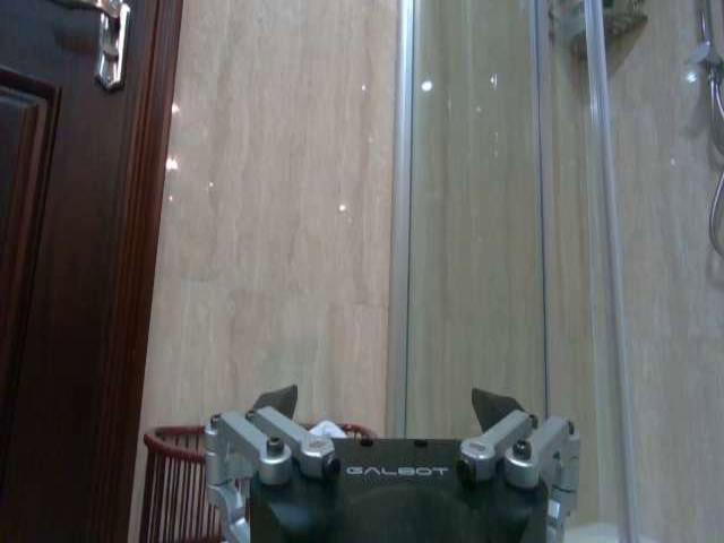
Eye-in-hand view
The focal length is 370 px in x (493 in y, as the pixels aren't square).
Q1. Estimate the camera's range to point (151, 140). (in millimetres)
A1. 658 millimetres.

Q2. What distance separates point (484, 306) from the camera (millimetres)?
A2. 678 millimetres.

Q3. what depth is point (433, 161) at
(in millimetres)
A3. 889 millimetres.

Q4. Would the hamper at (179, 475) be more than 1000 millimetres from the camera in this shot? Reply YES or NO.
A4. NO.

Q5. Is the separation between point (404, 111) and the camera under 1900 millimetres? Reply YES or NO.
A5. YES.

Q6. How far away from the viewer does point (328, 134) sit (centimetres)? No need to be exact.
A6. 85 centimetres.

